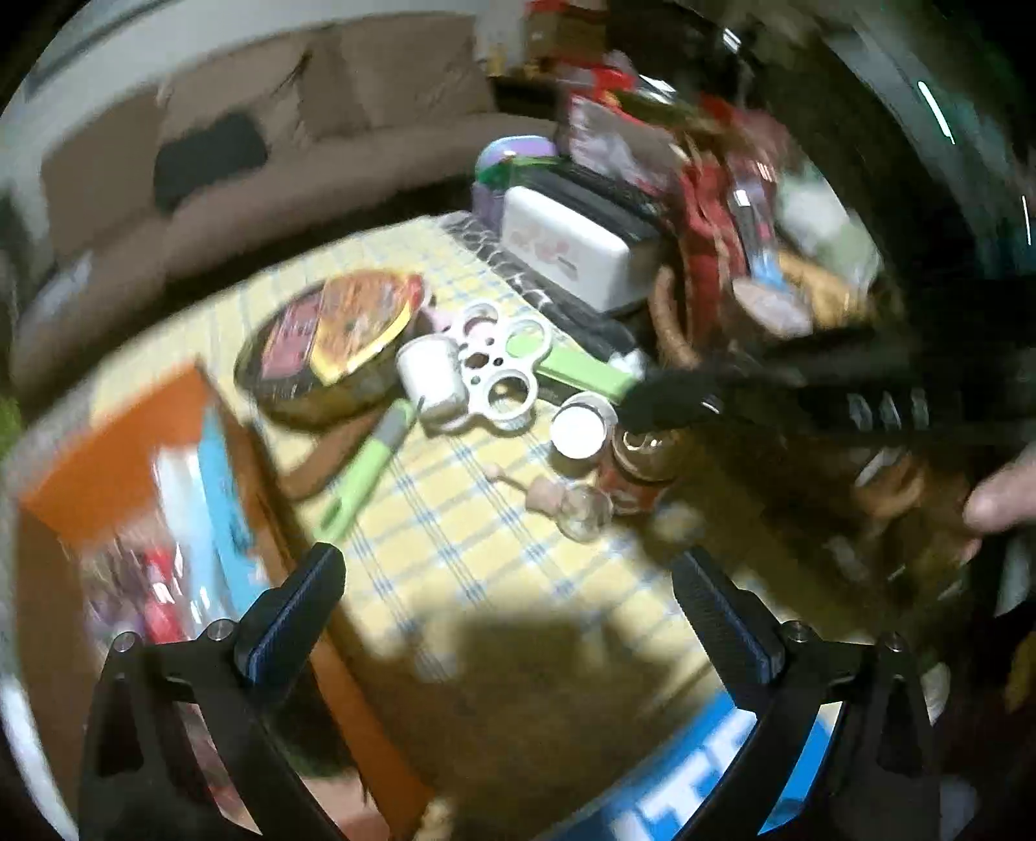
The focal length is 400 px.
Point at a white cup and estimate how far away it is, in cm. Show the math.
Pixel: (429, 360)
Endpoints: (420, 337), (450, 419)
Span in pixels = sqrt((450 - 420)^2 + (419 - 337)^2) = 87 px
Actual span ≈ 6.0 cm
Distance from the camera = focal length * actual span / span in pixels = 400 * 6.0 / 87 = 27.6 cm
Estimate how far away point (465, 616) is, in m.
0.220
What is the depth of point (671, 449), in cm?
22.9
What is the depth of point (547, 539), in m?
0.253
